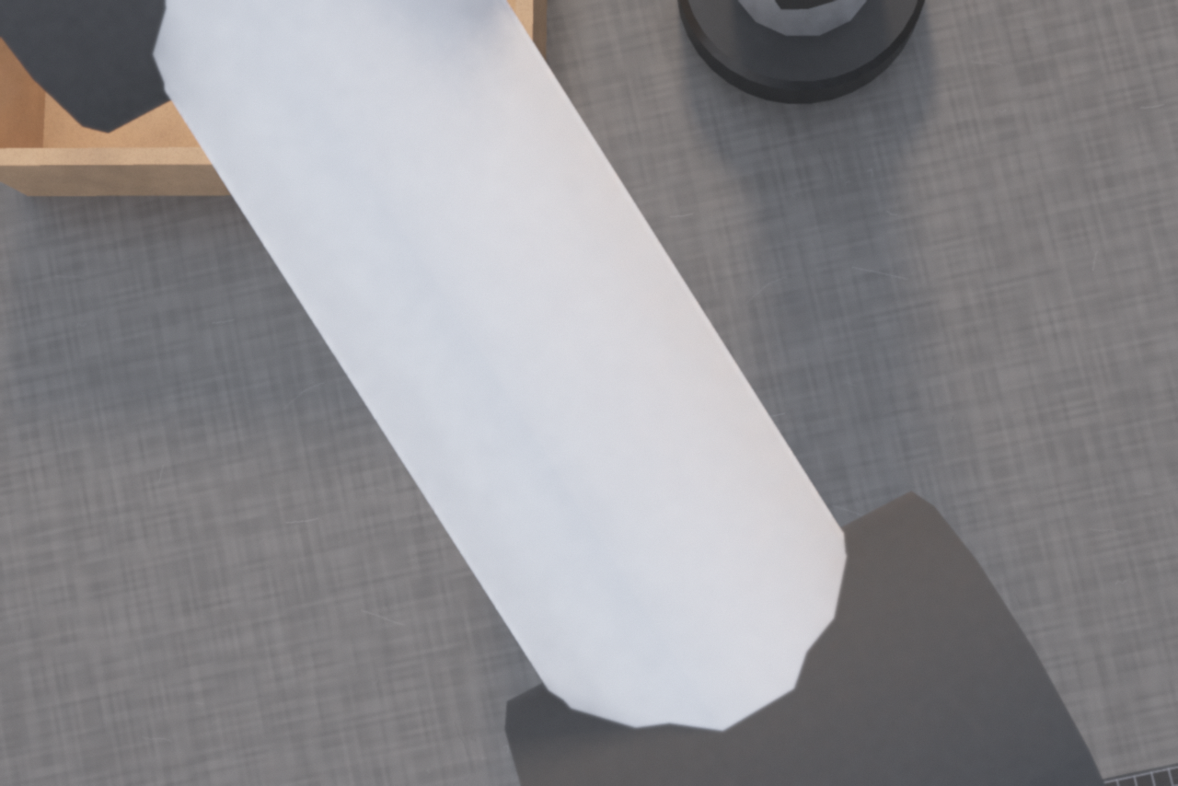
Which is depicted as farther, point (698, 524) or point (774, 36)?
point (774, 36)

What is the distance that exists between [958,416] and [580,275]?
628 mm

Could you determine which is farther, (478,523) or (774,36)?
(774,36)

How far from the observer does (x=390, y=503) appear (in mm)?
895

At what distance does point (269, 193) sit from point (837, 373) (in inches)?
24.60

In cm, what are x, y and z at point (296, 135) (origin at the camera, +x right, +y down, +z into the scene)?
(-5.2, -4.6, 28.4)

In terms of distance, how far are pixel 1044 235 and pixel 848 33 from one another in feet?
0.510

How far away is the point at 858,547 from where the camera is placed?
0.303m

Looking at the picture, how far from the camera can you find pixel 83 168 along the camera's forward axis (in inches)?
33.75

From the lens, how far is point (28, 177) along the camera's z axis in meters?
0.878

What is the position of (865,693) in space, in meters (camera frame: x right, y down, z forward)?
(0.048, 0.053, 0.280)

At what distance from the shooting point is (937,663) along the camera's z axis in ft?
0.917

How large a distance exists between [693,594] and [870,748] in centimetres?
4.0

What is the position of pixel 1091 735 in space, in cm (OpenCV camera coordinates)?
(26.9, 18.4, 85.8)

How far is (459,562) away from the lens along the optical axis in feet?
2.918

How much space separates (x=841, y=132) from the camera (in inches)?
35.36

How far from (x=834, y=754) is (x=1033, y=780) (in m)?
0.034

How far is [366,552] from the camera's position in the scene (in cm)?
89.3

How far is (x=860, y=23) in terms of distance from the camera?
2.847 ft

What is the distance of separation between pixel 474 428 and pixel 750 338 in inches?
24.23
